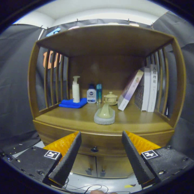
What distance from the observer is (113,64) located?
0.521 meters

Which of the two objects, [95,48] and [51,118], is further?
[95,48]

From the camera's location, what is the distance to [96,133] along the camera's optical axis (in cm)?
23.2

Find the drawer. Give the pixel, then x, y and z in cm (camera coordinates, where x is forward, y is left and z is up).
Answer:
(99, 147), at (23.6, -0.6, -18.6)

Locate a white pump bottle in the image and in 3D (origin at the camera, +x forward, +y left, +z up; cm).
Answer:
[75,89], at (52.0, 13.0, 5.2)

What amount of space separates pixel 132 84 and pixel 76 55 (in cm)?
41.2

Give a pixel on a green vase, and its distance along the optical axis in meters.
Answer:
(104, 110), 0.293 meters

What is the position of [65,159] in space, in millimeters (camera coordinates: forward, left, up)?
(63, 35, -75)

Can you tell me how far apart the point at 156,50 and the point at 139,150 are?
0.485m

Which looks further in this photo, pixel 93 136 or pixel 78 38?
pixel 78 38

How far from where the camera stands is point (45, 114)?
0.342 m

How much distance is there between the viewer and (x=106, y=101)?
50.9cm

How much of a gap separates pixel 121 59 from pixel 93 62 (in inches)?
7.33

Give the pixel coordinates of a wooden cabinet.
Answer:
(103, 135)

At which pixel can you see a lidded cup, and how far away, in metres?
(110, 98), 0.492 metres

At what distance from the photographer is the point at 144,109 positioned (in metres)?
0.386

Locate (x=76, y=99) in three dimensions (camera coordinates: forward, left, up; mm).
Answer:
(526, 127, -20)

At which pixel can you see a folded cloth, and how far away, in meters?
[72, 103], 0.471 meters

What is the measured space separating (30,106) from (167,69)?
23.16 inches

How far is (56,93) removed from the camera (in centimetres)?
46.2

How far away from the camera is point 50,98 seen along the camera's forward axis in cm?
41.6

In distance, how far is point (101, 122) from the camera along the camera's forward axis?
27.6 cm

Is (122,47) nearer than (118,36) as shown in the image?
No
